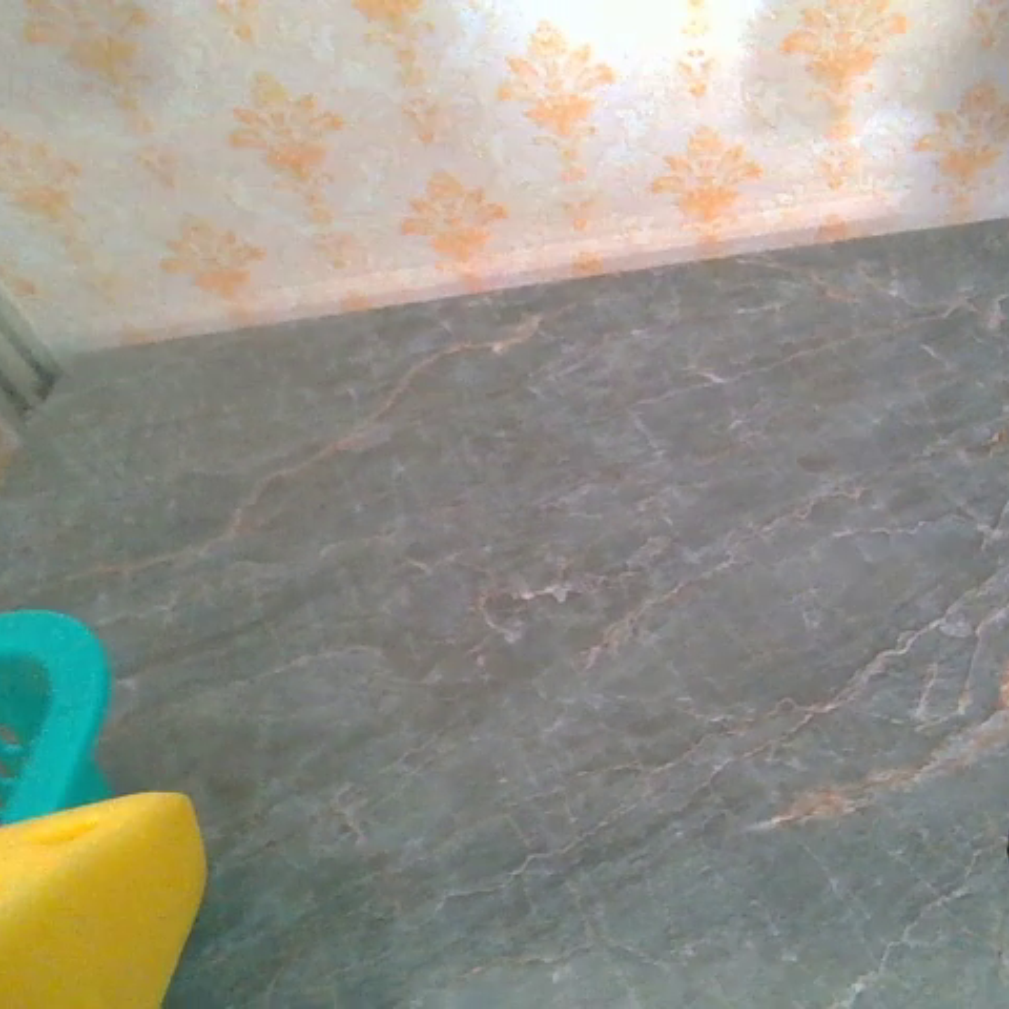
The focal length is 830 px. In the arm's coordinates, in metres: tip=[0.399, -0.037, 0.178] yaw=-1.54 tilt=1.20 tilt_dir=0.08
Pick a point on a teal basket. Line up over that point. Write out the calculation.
Teal basket: at (17, 677)
Where the gripper would land: below the image
Offset right in the image ~ -0.161 m
Offset up in the image ~ 0.071 m
Image right, in the arm's axes = (cos(yaw), sin(yaw)) = (cos(-1.54), sin(-1.54)) = (0.031, -1.000)
Image up, in the arm's axes = (-sin(yaw), cos(yaw)) = (1.000, 0.031)
Move = offset right * image right + offset up * image up = -0.161 * (0.031, -1.000) + 0.071 * (1.000, 0.031) = (0.066, 0.163) m
New position = tip + move = (0.399, -0.037) + (0.066, 0.163) = (0.465, 0.126) m
Distance to move = sqrt(0.066**2 + 0.163**2) = 0.176 m
Lined up before moving (within 0.02 m)? 0.176 >= 0.02, so no
